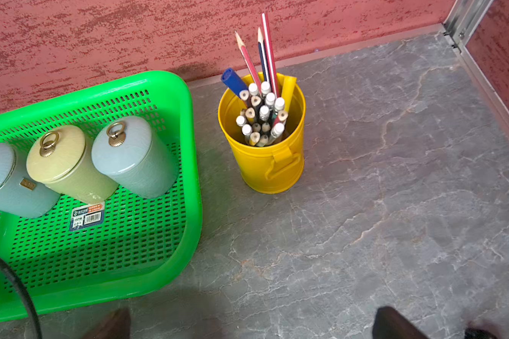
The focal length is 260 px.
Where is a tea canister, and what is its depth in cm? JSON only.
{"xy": [131, 155], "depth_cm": 30.4}
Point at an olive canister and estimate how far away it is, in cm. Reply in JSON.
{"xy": [59, 164], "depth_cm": 31.8}
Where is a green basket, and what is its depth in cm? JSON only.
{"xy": [118, 260], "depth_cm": 35.0}
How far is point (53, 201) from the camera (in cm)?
40.0
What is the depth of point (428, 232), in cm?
29.9
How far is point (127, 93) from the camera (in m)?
0.36
